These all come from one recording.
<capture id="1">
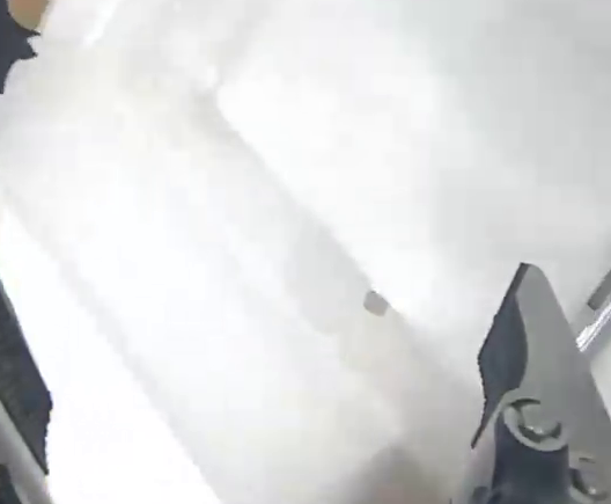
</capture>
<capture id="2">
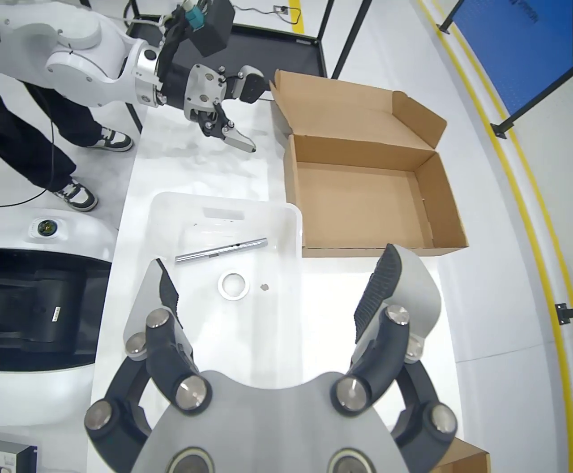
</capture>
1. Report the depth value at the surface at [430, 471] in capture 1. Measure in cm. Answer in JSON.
{"value_cm": 25.2}
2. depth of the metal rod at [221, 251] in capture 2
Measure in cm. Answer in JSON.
{"value_cm": 35.3}
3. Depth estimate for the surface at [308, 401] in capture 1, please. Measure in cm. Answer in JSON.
{"value_cm": 26.7}
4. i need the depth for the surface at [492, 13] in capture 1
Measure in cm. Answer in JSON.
{"value_cm": 20.7}
